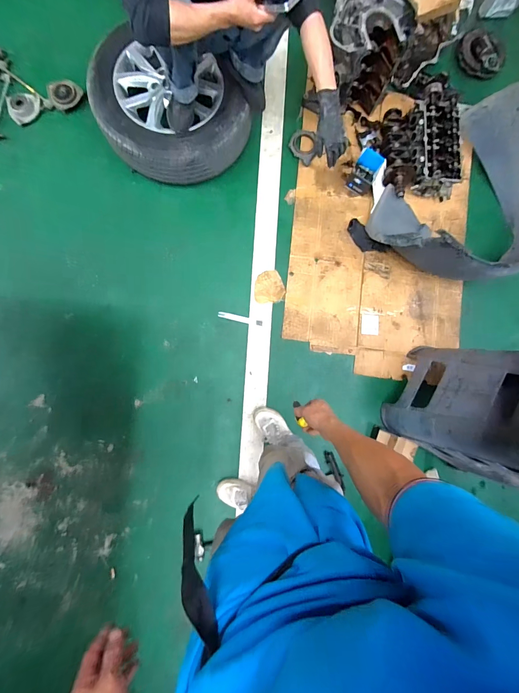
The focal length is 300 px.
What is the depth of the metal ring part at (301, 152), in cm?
137.1
